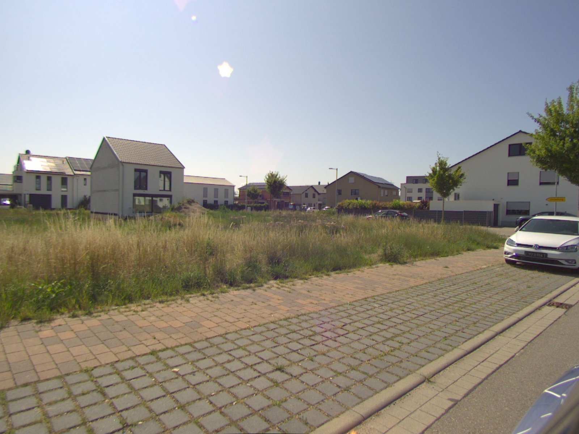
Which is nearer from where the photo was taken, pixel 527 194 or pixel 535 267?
pixel 535 267

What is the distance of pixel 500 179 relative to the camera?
38093 millimetres

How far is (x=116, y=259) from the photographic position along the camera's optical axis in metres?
6.10

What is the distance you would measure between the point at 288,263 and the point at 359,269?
1.78m

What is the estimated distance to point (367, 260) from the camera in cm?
944

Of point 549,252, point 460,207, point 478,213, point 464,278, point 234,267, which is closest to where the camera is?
point 234,267

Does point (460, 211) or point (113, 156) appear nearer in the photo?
point (460, 211)

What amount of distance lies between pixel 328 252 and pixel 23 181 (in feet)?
205

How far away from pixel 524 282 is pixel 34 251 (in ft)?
31.2

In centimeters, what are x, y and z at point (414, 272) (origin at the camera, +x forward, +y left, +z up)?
(846, -286, -122)

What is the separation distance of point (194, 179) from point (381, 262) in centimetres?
7290

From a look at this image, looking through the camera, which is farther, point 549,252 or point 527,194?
point 527,194

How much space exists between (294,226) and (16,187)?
182 ft

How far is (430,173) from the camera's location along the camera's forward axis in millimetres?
29140

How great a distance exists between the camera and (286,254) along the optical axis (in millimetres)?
8288

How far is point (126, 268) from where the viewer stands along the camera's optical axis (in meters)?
5.68

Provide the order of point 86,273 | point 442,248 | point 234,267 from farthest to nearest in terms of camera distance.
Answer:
point 442,248 > point 234,267 > point 86,273

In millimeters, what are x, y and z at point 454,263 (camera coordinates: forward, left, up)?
(10058, -4448, -1220)

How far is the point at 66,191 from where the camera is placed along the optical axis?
187ft

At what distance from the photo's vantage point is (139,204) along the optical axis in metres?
52.8

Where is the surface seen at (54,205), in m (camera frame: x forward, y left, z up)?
(56.02, 38.21, 1.81)

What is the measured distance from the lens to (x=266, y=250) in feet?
25.4

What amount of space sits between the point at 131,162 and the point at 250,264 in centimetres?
3811
